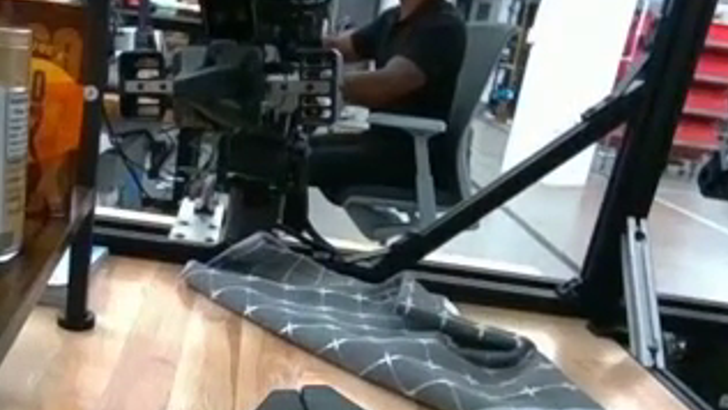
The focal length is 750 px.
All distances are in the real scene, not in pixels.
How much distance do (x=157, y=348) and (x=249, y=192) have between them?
0.247 metres

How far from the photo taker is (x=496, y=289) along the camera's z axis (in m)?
0.820

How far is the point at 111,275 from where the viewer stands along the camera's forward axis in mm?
677

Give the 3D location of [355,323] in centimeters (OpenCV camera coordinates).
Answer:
(-0.9, 10.2, 64.3)

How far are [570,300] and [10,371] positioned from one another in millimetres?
580

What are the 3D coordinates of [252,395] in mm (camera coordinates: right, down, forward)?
(-77, 131, 502)

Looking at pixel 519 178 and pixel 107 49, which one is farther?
pixel 519 178

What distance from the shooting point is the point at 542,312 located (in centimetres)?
82.2

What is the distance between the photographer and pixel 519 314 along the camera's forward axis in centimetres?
80.1

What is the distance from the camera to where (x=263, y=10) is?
23.68 inches

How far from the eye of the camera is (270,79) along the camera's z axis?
1.921 ft

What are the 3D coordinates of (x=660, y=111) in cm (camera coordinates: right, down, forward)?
(27.5, -8.5, 78.0)

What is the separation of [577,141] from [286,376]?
40.1 centimetres

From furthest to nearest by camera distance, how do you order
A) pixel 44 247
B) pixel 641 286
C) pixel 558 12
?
1. pixel 558 12
2. pixel 641 286
3. pixel 44 247

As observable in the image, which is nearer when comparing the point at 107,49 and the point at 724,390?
the point at 107,49

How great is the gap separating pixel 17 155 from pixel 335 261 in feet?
1.629

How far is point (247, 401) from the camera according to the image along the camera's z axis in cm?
49.3

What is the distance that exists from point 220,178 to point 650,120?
42.3cm

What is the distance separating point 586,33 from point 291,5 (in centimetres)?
419.4

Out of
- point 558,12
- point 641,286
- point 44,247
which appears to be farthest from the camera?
point 558,12

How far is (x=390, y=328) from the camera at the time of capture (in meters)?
0.642

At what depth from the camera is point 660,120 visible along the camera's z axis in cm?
78.3
